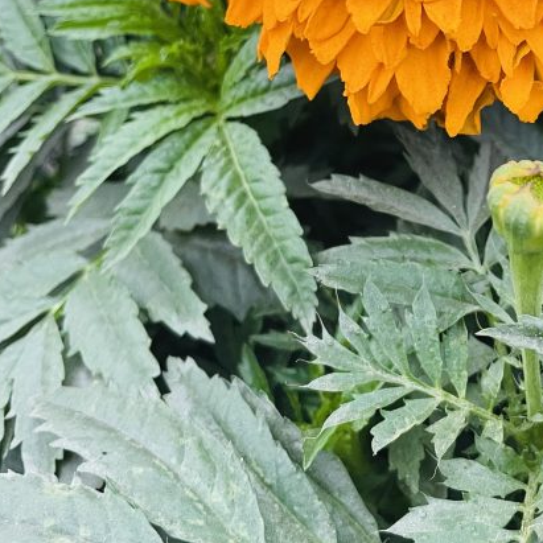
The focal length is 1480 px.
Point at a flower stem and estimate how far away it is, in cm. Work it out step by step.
Pixel: (530, 308)
Edges: (527, 253), (534, 415)
Apparent size = √((534 − 527)² + (415 − 253)²) = 162 px
Real size ≈ 2.3 cm
Distance = focal length × real size ÷ apparent size = 1480 × 2.3 ÷ 162 = 21.0 cm
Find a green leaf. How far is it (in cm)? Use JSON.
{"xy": [164, 468], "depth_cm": 21.1}
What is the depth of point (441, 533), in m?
0.198
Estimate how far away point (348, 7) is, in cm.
22.2
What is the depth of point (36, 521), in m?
0.201
